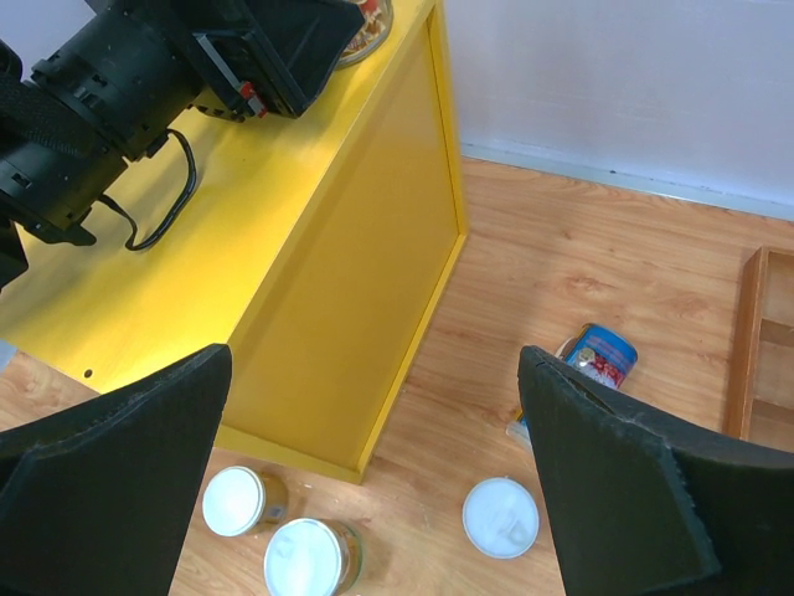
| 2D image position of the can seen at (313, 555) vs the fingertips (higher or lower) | lower |
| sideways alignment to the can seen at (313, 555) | 6.7 cm left |
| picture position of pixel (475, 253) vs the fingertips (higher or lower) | higher |
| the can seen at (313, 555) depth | 44.0 cm |
